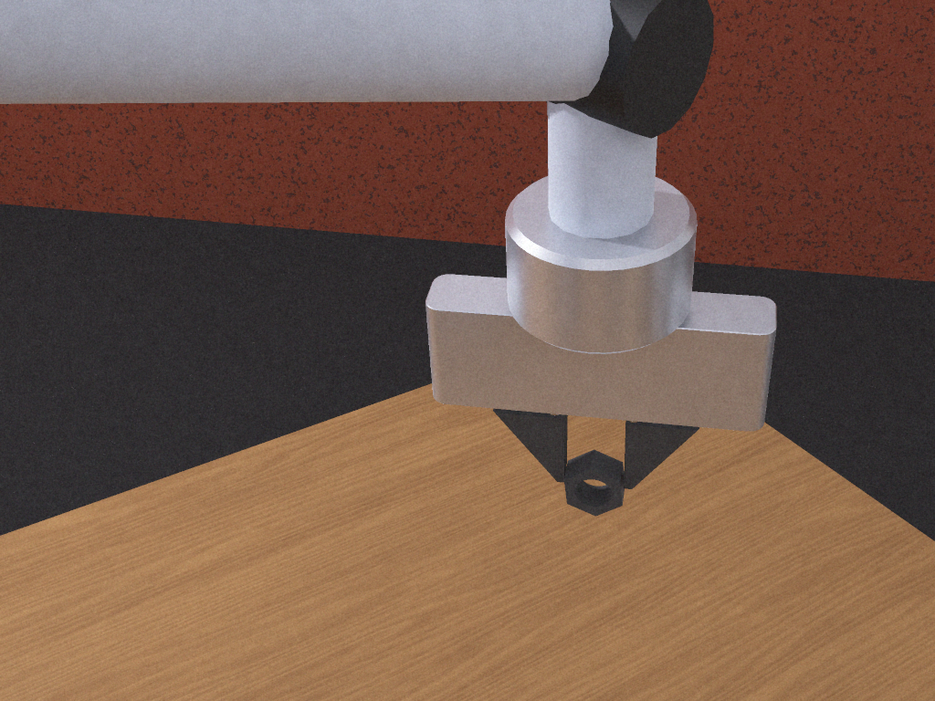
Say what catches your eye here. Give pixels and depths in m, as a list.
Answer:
- nut (590,494): 0.591 m

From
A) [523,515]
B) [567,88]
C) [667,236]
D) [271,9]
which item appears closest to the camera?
[271,9]

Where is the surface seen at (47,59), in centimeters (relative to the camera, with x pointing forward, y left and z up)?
(27.0, 8.9, 6.2)

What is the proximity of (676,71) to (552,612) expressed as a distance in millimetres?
498

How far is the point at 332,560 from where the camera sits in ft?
2.92

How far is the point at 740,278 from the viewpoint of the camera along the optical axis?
261.7 cm

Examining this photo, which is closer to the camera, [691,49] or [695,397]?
[691,49]

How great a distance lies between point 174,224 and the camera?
2729mm

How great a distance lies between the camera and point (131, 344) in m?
2.33

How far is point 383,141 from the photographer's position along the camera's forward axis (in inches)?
102.36

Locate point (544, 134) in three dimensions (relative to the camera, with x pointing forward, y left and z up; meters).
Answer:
(2.553, -0.155, 0.435)

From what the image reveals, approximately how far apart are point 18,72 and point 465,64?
142 mm

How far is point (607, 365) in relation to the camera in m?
0.53

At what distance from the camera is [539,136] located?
255.6 cm

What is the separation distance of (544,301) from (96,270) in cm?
221.0

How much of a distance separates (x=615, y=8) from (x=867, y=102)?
2179 mm

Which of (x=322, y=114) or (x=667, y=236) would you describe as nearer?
(x=667, y=236)

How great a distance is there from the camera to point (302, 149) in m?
2.63
